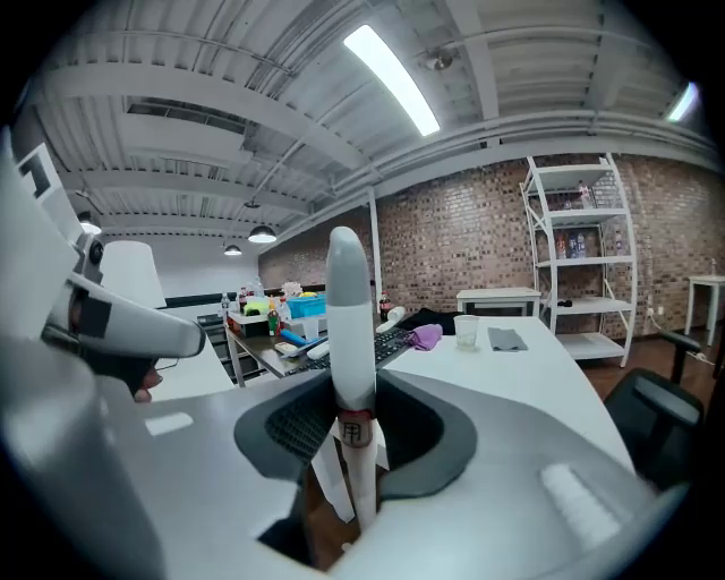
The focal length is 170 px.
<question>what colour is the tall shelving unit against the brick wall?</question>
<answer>The shelving unit is white.</answer>
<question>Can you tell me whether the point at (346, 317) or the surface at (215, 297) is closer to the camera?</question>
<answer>the point at (346, 317)</answer>
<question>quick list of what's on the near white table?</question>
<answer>clear cup, grey cloth, purple cloth, black cloth</answer>
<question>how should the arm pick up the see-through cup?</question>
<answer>gentle side grip, keep it upright</answer>
